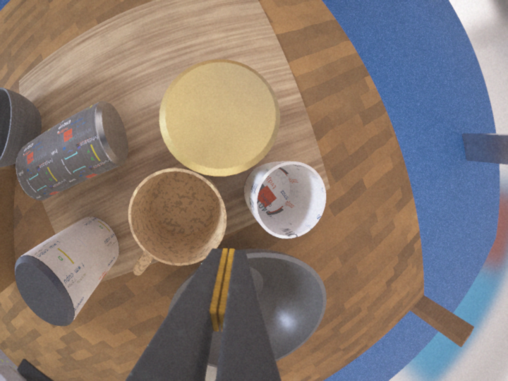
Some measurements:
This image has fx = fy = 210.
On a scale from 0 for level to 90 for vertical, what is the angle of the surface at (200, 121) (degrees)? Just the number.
0
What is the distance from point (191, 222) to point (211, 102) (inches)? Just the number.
6.2
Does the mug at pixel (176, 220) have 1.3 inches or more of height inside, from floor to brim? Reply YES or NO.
YES
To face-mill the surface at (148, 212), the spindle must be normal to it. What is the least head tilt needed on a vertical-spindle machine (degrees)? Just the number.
88
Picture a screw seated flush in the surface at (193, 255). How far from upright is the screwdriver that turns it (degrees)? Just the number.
90
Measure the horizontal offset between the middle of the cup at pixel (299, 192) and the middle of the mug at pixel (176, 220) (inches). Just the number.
3.7
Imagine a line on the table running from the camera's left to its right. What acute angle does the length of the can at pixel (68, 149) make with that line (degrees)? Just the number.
16
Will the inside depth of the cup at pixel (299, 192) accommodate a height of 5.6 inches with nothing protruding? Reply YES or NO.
NO
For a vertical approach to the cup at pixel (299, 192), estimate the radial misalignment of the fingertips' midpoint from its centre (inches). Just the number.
2.4
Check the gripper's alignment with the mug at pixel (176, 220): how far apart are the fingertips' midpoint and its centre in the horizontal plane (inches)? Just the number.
1.3
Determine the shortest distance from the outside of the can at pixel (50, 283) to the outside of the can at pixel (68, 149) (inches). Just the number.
1.5
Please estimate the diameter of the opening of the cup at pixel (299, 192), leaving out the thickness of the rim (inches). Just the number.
2.4
